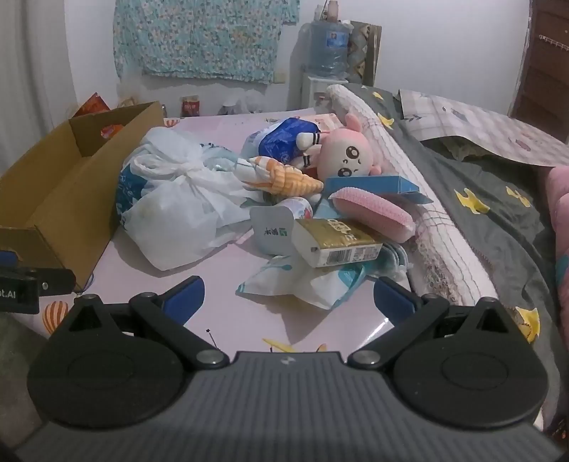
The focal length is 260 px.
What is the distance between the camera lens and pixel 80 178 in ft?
0.858

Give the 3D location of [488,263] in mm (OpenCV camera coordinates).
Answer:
(280, 50, 300)

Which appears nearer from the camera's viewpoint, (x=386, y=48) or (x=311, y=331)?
(x=311, y=331)

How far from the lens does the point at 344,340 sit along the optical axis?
24.9 centimetres

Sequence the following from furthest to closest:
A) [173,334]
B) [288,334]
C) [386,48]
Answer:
[386,48] → [288,334] → [173,334]

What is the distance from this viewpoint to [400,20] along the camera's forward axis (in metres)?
1.443

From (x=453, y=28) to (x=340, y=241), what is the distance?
2518 millimetres

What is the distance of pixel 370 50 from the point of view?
1571mm

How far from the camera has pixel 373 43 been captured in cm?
153.5

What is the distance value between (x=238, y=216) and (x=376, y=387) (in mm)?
294

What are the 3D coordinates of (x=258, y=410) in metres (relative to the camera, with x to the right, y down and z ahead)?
(-0.006, 0.035, 0.042)

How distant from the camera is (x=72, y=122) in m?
0.478

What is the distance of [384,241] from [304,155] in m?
0.232

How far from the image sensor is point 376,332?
0.263m

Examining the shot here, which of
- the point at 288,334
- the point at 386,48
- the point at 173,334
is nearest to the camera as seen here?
the point at 173,334

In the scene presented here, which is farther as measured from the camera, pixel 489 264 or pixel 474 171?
pixel 474 171

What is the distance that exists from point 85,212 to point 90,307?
29.3cm

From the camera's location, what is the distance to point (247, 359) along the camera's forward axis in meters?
0.058

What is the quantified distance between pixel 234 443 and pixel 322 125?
560mm

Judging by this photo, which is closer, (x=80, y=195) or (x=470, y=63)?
(x=80, y=195)

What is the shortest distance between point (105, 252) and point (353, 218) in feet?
1.122

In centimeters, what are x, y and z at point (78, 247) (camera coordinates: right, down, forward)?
(-26.9, 2.4, 26.2)

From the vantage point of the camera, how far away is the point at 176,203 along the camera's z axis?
0.280 meters
